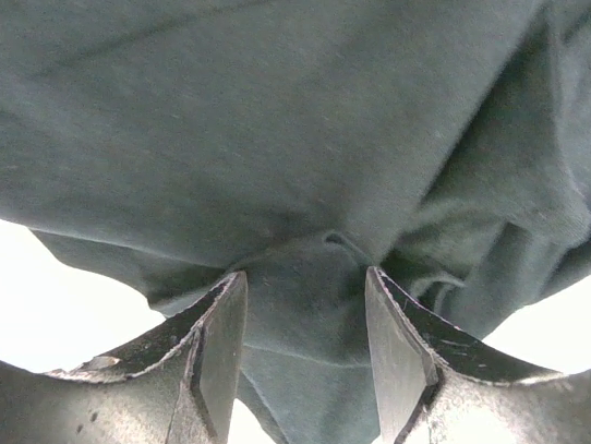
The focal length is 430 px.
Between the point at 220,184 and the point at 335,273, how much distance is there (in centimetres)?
5.0

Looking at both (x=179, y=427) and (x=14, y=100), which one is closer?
(x=179, y=427)

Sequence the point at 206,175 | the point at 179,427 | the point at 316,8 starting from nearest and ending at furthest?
the point at 179,427
the point at 316,8
the point at 206,175

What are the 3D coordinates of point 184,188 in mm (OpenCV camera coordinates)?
(-36, -11, 139)

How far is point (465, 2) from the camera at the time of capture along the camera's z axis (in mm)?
108

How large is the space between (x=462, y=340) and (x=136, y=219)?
10.5 centimetres

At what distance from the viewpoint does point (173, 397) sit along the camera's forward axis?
0.229ft

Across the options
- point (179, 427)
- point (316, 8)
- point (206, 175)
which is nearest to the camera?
point (179, 427)

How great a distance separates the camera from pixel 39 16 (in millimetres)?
118

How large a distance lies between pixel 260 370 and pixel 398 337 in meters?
0.10

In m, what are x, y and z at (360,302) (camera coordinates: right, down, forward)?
(0.024, 0.030, 0.156)

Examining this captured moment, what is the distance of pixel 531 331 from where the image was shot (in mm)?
201

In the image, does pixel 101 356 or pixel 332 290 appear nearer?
pixel 101 356

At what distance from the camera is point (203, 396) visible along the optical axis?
8.7cm

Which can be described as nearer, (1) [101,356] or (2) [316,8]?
(1) [101,356]

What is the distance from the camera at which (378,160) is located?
13.2 centimetres

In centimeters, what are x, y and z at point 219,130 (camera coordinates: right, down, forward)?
(-2.3, -2.8, 13.0)

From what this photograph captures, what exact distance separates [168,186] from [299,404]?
10.8cm

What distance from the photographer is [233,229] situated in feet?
0.48

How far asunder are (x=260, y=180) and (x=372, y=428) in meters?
0.12

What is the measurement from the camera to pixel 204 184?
138 mm

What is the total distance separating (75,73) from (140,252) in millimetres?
60

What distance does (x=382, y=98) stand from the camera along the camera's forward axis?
4.89 inches
